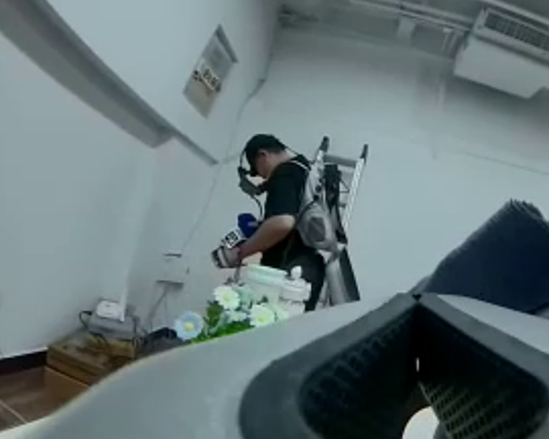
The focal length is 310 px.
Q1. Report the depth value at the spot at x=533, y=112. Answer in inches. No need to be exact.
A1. 89 inches.

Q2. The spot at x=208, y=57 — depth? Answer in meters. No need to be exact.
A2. 2.14 meters.

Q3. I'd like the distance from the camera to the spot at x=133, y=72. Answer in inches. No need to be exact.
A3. 62 inches.

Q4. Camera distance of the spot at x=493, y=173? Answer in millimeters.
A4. 2326 millimeters.

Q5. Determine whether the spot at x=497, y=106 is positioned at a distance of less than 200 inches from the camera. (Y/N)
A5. Y.

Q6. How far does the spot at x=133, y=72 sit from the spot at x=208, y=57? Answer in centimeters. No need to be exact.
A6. 74 centimeters.

